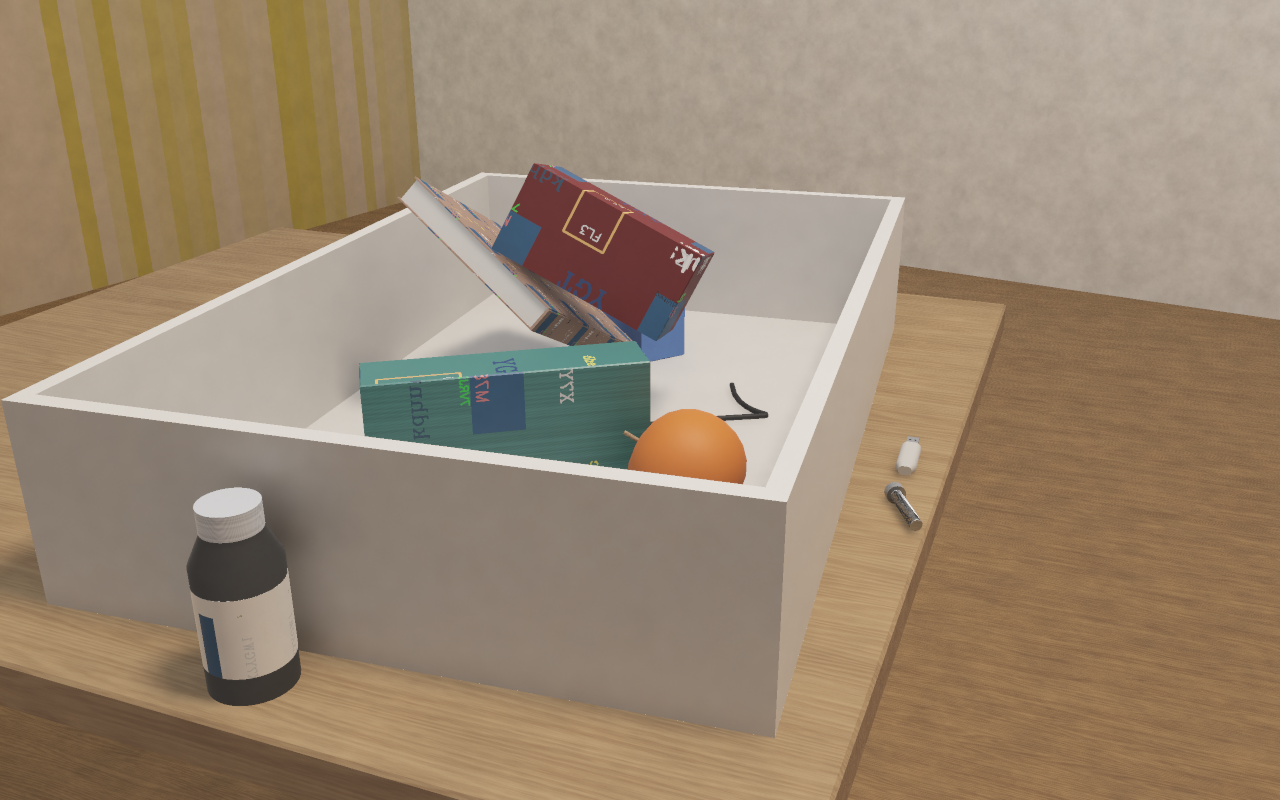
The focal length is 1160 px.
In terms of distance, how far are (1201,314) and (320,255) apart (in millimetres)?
3004

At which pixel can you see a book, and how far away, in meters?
(507,274), 0.775 meters

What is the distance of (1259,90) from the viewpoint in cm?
304.8

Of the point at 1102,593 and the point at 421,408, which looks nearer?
the point at 421,408

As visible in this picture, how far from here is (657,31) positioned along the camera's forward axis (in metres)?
3.89

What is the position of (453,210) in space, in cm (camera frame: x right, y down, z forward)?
(-12.9, -13.1, 80.3)

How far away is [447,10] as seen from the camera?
14.121ft

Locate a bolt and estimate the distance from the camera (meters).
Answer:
(902, 504), 0.720 meters

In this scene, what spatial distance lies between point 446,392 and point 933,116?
3.11 metres

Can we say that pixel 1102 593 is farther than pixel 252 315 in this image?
Yes

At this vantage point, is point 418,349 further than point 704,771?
Yes

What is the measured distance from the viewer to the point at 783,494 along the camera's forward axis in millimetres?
489

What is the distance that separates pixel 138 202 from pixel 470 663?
3.41m

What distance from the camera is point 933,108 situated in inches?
137.81

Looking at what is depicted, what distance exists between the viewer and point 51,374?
956mm

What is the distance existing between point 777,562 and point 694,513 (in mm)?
41

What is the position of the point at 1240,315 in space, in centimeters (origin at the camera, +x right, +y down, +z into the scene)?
(167.0, -23.5, 323.7)

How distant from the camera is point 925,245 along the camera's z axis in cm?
365.3

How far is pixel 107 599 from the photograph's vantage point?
619mm
